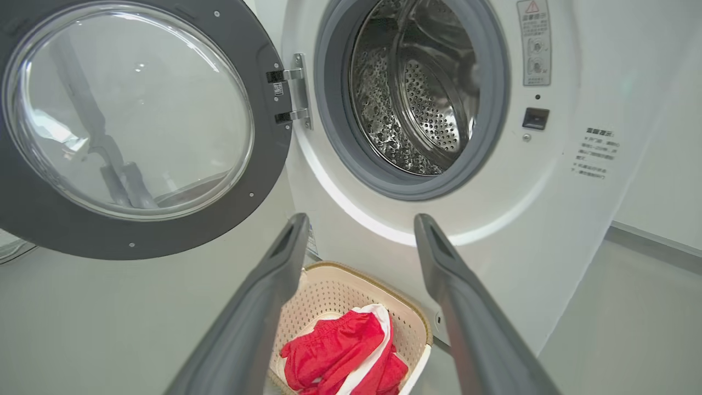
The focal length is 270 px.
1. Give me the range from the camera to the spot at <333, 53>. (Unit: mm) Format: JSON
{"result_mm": 450}
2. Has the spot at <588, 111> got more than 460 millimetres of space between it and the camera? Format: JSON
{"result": false}
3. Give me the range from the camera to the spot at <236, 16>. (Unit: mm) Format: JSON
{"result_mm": 400}
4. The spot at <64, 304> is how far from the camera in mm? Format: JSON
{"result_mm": 697}
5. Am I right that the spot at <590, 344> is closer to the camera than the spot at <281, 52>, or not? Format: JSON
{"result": false}
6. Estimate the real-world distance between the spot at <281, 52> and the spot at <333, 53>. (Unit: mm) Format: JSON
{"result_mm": 93}
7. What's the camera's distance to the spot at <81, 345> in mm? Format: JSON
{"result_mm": 598}
